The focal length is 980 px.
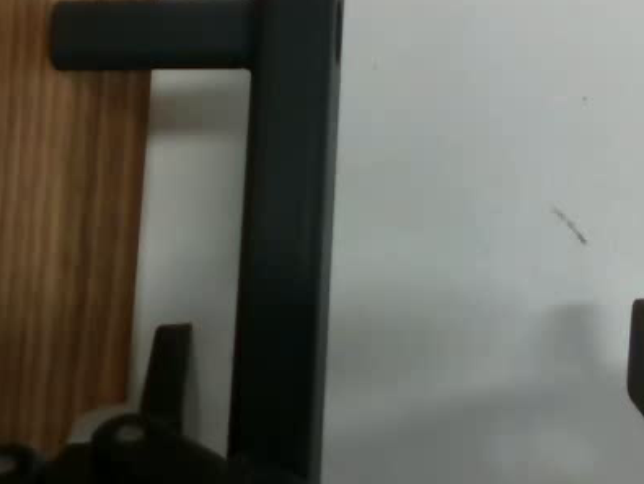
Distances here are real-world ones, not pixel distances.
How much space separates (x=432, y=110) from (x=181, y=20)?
7.2cm

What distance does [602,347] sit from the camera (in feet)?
0.702

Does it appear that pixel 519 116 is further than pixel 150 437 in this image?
Yes

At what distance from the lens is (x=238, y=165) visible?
0.236 metres

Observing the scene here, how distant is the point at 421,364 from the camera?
221mm

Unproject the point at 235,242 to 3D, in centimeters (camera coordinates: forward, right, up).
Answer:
(23.3, -2.1, 0.0)

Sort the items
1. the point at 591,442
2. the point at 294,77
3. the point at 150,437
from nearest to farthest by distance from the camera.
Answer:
1. the point at 150,437
2. the point at 294,77
3. the point at 591,442

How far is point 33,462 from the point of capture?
0.124 m

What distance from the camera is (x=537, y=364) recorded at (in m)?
0.216

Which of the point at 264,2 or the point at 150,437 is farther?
the point at 264,2

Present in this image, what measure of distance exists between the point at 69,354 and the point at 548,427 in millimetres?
101

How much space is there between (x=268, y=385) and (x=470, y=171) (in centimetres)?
8.3

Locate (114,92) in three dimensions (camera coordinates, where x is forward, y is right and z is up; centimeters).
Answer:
(21.6, -4.6, 3.3)

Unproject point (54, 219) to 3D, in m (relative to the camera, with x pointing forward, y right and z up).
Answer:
(0.189, -0.052, 0.004)

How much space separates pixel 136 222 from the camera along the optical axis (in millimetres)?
232

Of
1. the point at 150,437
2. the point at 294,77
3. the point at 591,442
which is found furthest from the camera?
the point at 591,442

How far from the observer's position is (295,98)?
0.170m

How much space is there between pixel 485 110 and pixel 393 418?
7.2 centimetres

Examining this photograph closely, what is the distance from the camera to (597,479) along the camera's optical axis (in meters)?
0.211

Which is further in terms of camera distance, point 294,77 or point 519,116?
point 519,116

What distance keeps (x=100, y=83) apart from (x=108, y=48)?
1.12 inches

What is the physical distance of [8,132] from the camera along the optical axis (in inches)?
6.71

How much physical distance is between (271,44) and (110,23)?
0.032 metres
